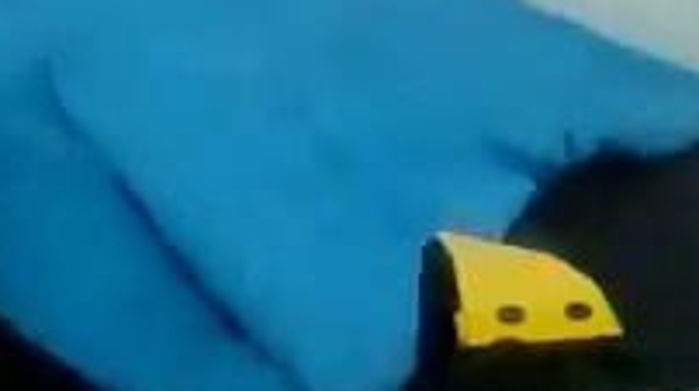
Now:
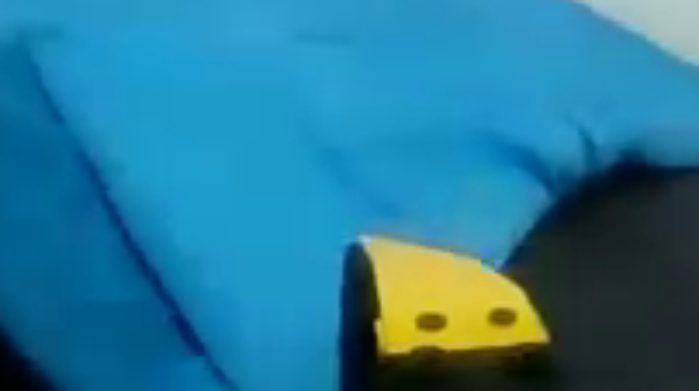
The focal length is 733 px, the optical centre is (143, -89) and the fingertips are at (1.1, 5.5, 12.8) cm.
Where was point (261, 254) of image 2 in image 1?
[291, 248]
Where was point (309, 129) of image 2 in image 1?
[317, 137]
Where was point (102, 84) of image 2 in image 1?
[122, 108]
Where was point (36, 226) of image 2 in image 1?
[65, 237]
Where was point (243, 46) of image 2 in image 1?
[245, 65]
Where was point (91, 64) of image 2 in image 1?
[109, 89]
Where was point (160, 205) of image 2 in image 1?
[197, 214]
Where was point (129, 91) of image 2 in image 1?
[147, 111]
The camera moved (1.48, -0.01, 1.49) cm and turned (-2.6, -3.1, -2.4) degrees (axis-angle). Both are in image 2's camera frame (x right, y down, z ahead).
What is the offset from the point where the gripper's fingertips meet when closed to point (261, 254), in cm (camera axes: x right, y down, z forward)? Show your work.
Same point in image 1: (291, 248)
Lens distortion: large, but it has little effect on this depth
Corrected for the turn = (291, 248) rotated by (2.6, 3.1, 2.4) degrees = (316, 219)
Parallax in x = 316 - 261 = 55 px
Pixels from centre = 316 - 143 = 173 px
Depth = (focal length * move right - pixels from centre * move ahead) / parallax = (733 * 1.48 - 173 * 1.49) / 55 = (1084.84 - 257.77) / 55 = 827.07 / 55 = 15.0 cm
Right of the camera ≈ 2.6 cm
Down from the camera ≈ 7.8 cm
Offset = (right, down, depth) - fingertips = (2.6, 7.8, 15.0) - (1.1, 5.5, 12.8) = (1.5, 2.3, 2.2) cm
Would closing now pinch that exact spot? no
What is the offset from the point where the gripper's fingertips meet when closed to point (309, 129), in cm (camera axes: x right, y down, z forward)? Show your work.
Same point in image 1: (317, 137)
Lens distortion: large, but it has little effect on this depth
Corrected for the turn = (317, 137) rotated by (2.6, 3.1, 2.4) degrees = (348, 112)
Parallax in x = 348 - 309 = 39 px
Pixels from centre = 348 - 143 = 205 px
Depth = (focal length * move right - pixels from centre * move ahead) / parallax = (733 * 1.48 - 205 * 1.49) / 39 = (1084.84 - 305.45) / 39 = 779.39 / 39 = 20.0 cm
Right of the camera ≈ 4.7 cm
Down from the camera ≈ 6.3 cm
Offset = (right, down, depth) - fingertips = (4.7, 6.3, 20.0) - (1.1, 5.5, 12.8) = (3.6, 0.8, 7.2) cm
Would closing now pinch that exact spot? no
